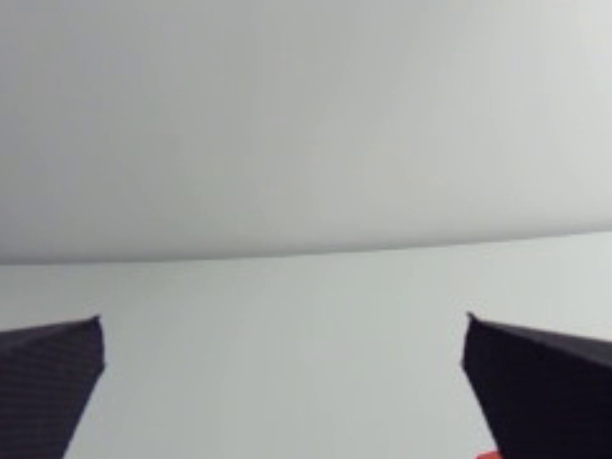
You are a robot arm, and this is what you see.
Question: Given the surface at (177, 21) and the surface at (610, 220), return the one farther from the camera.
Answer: the surface at (610, 220)

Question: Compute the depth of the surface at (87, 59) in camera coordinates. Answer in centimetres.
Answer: ~70.0 centimetres

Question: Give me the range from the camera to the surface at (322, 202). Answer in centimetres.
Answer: ~78.9 centimetres

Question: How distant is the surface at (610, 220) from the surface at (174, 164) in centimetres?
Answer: ~67.8 centimetres

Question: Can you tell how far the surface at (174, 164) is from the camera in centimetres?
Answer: ~75.4 centimetres

